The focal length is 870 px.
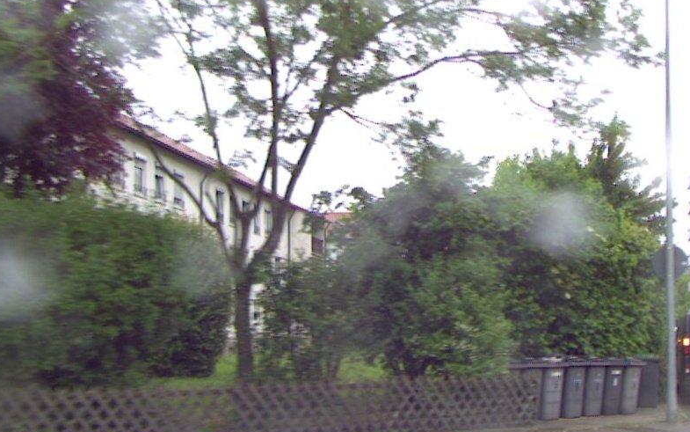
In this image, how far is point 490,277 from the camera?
49.0 feet

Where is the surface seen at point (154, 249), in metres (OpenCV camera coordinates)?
(-2.32, 0.40, 10.54)

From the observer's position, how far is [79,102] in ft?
49.1

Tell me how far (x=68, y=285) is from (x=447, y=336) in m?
5.58

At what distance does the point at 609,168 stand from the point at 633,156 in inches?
44.6

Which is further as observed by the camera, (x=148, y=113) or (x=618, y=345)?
(x=618, y=345)

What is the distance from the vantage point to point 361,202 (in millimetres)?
15643

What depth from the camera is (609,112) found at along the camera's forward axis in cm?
1192

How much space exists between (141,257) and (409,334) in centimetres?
449

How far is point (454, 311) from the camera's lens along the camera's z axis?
42.2 ft

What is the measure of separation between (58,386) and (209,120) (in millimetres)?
4559

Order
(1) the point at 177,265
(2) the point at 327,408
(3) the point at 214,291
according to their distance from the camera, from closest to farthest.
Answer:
(1) the point at 177,265
(2) the point at 327,408
(3) the point at 214,291

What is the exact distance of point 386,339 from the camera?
12.7 meters

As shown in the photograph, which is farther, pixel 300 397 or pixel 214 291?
pixel 214 291

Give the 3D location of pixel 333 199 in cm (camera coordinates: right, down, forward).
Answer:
(-20, -28, 1581)

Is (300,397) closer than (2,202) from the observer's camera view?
No

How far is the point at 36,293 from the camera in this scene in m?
9.74

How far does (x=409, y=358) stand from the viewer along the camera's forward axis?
1397 centimetres

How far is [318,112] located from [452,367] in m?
4.29

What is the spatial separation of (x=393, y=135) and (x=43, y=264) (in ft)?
18.8

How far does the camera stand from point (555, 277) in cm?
1549

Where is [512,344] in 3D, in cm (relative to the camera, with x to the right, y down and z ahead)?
(294, 216, 1502)

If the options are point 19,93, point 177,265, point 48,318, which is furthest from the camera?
point 19,93
